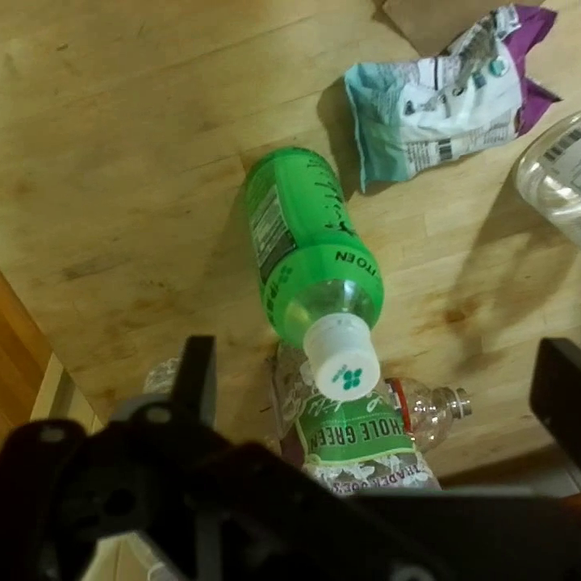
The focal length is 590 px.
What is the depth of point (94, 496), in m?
0.112
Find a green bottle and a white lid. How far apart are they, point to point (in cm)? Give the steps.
Green bottle: at (322, 289), depth ≈ 28.6 cm
White lid: at (336, 341), depth ≈ 26.3 cm
Difference across the image ≈ 2.4 cm
Depth difference = 28.6 - 26.3 = 2.3 cm
Total distance = √(difference across the image² + depth difference²) = √(2.4² + 2.3²) = 3.3 cm
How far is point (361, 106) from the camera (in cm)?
37.8
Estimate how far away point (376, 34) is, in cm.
38.5
